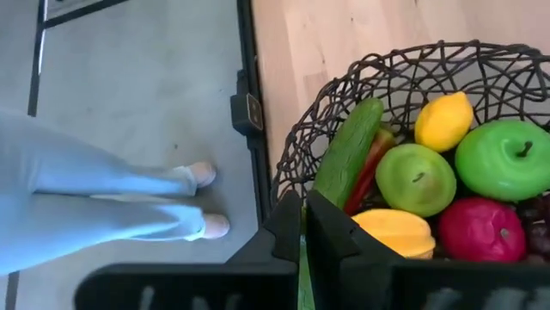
Q: What's the range from the camera to point (313, 65)? I need it in centimeters.
A: Roughly 40.3 cm.
Q: What's the range from the camera to point (152, 58)? I need it in centimeters.
A: Roughly 155.0 cm.
Q: What's the range from the camera to point (381, 237)? I need it in centimeters.
A: Roughly 25.5 cm.
Q: What's the range from the camera to point (125, 104)? I need it in centimeters.
A: Roughly 153.7 cm.
Q: What's the range from the camera to point (403, 275)? I need it in centimeters.
A: Roughly 3.7 cm.
